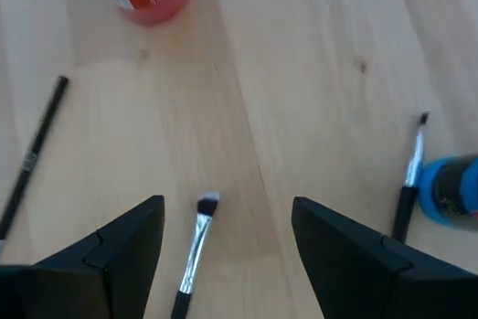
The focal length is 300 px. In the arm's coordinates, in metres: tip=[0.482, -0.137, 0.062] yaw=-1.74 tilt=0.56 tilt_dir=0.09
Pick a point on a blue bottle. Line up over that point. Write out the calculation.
Blue bottle: pixel (453, 186)
Where the gripper would land: (234, 210)
Offset right in the picture: about 0.091 m
Offset up in the picture: about 0.008 m
Picture right, in the arm's axes = (cos(yaw), sin(yaw)) = (cos(-1.74), sin(-1.74)) = (-0.168, -0.986)
Picture up, in the arm's axes = (-sin(yaw), cos(yaw)) = (0.986, -0.168)
Move = offset right * picture right + offset up * picture up = 0.091 * (-0.168, -0.986) + 0.008 * (0.986, -0.168) = (-0.007, -0.091) m
Goal = tip + move = (0.482, -0.137) + (-0.007, -0.091) = (0.475, -0.228) m
Distance to move = sqrt((-0.007)^2 + (-0.091)^2) = 0.091 m
Lined up to begin with (within 0.02 m)? 0.091 >= 0.02, so no
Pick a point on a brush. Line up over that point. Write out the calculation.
Brush: pixel (196, 246)
Where the gripper would land: (234, 210)
Offset right in the picture: about -0.021 m
Offset up in the picture: about -0.018 m
Picture right, in the arm's axes = (cos(yaw), sin(yaw)) = (cos(-1.74), sin(-1.74)) = (-0.168, -0.986)
Picture up, in the arm's axes = (-sin(yaw), cos(yaw)) = (0.986, -0.168)
Move = offset right * picture right + offset up * picture up = -0.021 * (-0.168, -0.986) + (-0.018) * (0.986, -0.168) = (-0.014, 0.024) m
Goal = tip + move = (0.482, -0.137) + (-0.014, 0.024) = (0.468, -0.113) m
Distance to move = sqrt((-0.014)^2 + 0.024^2) = 0.028 m
Lined up to begin with (within 0.02 m)? 0.028 >= 0.02, so no
